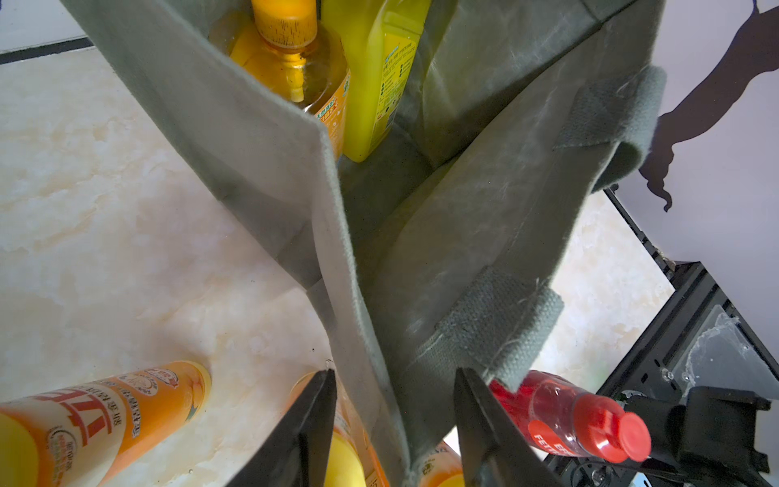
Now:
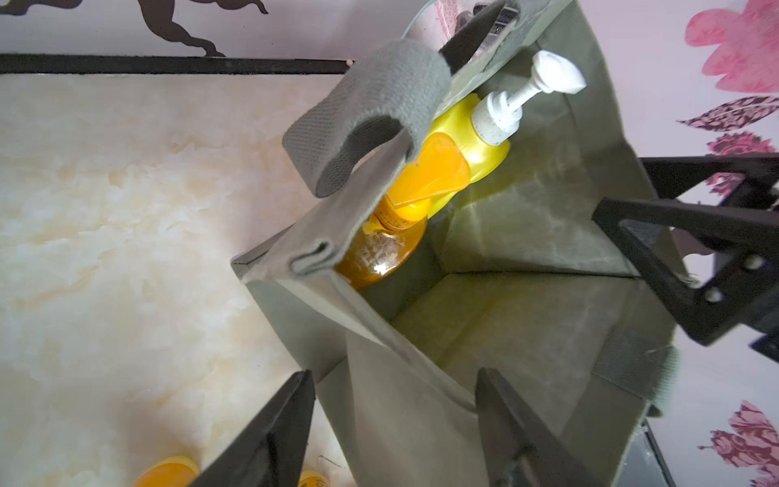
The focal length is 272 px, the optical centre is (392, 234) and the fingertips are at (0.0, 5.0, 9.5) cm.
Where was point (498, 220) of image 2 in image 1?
[457, 62]
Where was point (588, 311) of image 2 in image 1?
[552, 95]
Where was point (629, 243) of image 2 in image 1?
out of view
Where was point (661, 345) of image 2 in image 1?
[635, 72]
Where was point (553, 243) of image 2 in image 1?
[509, 45]
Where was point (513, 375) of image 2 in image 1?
[470, 195]
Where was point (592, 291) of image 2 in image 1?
[557, 73]
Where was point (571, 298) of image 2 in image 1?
[533, 94]
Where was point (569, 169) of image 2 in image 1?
out of view
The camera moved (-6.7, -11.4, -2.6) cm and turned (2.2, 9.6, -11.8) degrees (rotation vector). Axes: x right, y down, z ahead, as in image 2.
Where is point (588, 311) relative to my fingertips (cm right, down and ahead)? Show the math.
Same point in image 1: (552, 95)
Lens distortion: small
Corrected for the turn = (552, 95) rotated by (-2.2, -9.6, 11.8) degrees = (515, 146)
Disparity in y = 146 - 311 = -165 px
Pixels from centre = 146 - 234 = -88 px
Depth = (focal length * move down - pixels from centre * move ahead) / disparity = (272 * (-11.4) - (-88) * (-2.6)) / (-165) = (-3100.8 - 228.8) / (-165) = -3329.6 / (-165) = 20.2 cm
Right of the camera ≈ 14.6 cm
Down from the camera ≈ 5.4 cm
Offset = (right, down, depth) - fingertips = (14.6, 5.4, 20.2) - (0.0, 5.0, 9.5) = (14.6, 0.4, 10.7) cm
If I closed now, would that point be between the fingertips? no
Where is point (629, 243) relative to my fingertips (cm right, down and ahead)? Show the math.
Same point in image 1: out of view, so can't triangulate
Depth ≈ 16.5 cm
Right of the camera = (x - centre x) * depth / focal length = (629 - 392) * 16.5 / 272 = 14.4 cm
Down from the camera = (y - centre y) * depth / focal length = (243 - 234) * 16.5 / 272 = 0.5 cm
Offset = (right, down, depth) - fingertips = (14.4, 0.5, 16.5) - (0.0, 5.0, 9.5) = (14.4, -4.5, 7.0) cm
If I closed now, would that point be between the fingertips? no
